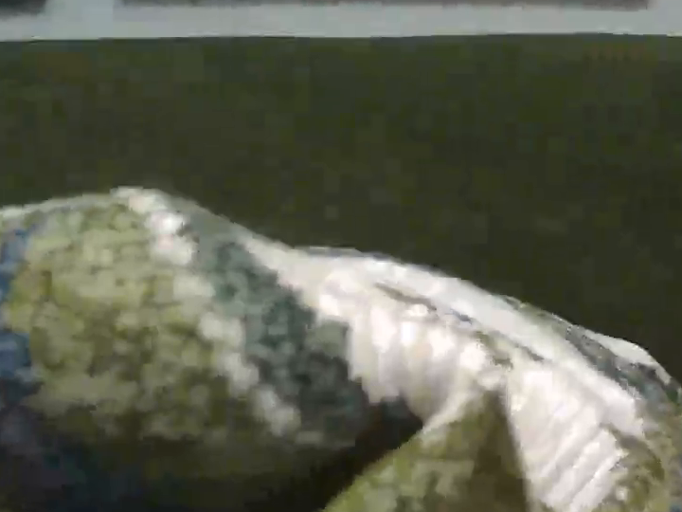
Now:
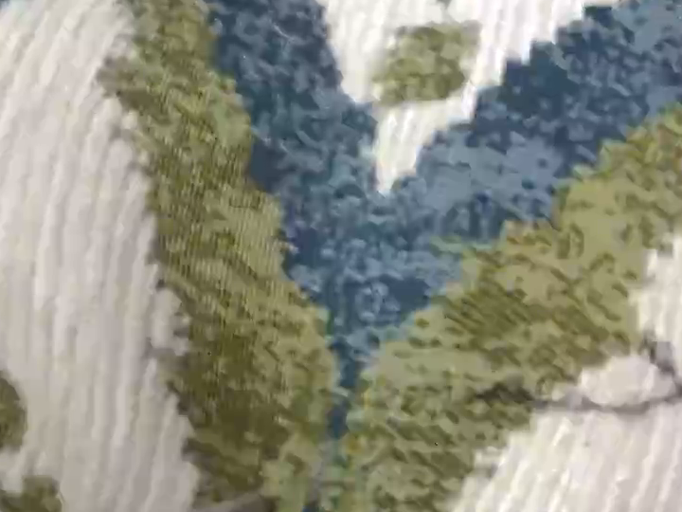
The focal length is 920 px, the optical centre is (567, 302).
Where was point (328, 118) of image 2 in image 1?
out of view
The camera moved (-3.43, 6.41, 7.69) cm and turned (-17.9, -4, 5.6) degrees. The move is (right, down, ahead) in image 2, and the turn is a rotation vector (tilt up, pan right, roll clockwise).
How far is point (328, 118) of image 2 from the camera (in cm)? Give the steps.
Match in image 1: out of view, so can't triangulate
Depth by eye ≈ 11.3 cm
